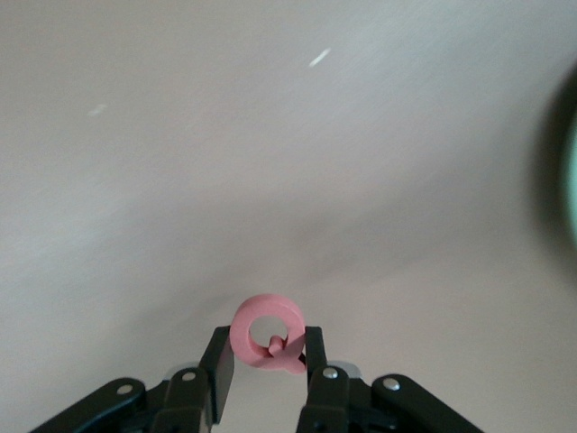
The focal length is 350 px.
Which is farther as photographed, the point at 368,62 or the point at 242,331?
the point at 368,62

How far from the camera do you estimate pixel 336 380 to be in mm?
112

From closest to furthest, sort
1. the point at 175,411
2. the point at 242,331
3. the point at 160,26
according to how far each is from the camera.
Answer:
the point at 175,411, the point at 242,331, the point at 160,26

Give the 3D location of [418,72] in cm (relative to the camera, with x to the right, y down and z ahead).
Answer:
(7.6, -8.6, 20.4)

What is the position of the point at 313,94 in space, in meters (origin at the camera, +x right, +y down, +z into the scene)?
(0.013, -0.073, 0.204)

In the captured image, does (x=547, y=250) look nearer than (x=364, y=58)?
No

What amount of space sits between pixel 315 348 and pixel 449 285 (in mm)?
134

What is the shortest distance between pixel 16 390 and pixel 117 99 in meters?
0.205

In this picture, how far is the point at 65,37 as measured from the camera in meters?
0.194

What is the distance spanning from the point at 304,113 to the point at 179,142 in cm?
7.6

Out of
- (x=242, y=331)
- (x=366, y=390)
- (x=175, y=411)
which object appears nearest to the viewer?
(x=175, y=411)

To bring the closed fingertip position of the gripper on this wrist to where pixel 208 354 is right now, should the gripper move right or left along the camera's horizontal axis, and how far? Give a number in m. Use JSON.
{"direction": "left", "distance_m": 0.020}

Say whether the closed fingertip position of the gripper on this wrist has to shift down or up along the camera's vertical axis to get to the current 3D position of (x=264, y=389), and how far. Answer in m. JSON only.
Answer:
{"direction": "down", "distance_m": 0.058}

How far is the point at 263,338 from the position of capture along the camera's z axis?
0.763 ft

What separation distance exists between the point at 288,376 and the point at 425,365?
0.096 metres

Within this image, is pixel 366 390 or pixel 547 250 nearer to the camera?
pixel 366 390

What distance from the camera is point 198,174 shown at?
0.692 ft

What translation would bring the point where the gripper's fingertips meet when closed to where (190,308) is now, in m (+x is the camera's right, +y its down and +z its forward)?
(-0.054, -0.001, 0.063)

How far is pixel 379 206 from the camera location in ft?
0.716

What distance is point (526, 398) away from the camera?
0.246 meters

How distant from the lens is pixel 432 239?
0.223 m

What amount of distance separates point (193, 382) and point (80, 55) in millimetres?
190

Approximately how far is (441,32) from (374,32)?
0.039 meters

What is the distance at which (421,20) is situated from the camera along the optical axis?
199mm

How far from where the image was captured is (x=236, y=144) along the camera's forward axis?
0.684 feet

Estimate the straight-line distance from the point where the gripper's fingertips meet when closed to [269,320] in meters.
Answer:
0.067

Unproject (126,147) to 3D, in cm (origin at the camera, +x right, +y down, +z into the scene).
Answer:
(-9.8, -4.2, 20.7)
